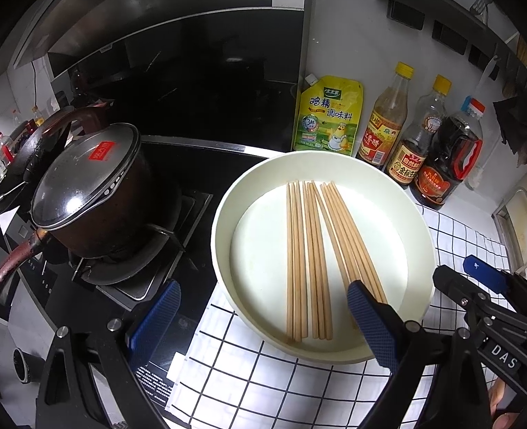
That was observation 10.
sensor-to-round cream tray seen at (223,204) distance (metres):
0.245
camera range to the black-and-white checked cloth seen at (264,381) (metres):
0.192
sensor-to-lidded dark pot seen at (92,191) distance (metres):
0.161
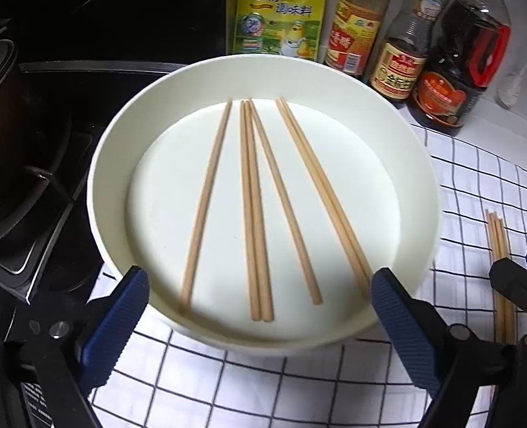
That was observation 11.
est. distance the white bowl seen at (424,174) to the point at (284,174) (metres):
0.133
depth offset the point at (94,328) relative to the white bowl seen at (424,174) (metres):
-0.168
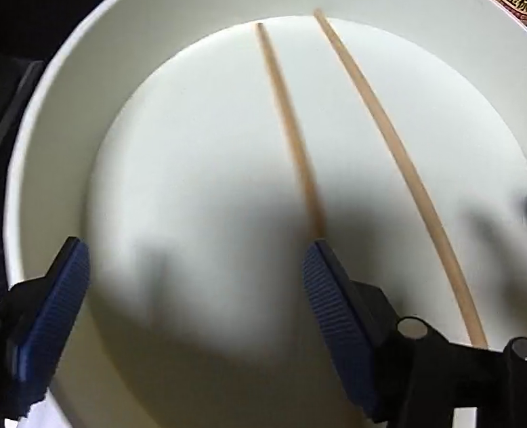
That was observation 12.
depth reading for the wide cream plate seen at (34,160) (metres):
0.128
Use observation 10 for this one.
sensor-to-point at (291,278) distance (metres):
0.250
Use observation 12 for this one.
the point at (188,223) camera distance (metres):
0.182
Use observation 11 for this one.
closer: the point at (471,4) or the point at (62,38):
point at (471,4)
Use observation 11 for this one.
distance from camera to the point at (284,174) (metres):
0.280
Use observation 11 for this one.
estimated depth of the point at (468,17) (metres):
0.229
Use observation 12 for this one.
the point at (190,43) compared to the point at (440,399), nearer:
point at (440,399)
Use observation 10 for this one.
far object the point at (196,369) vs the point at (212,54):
point at (212,54)
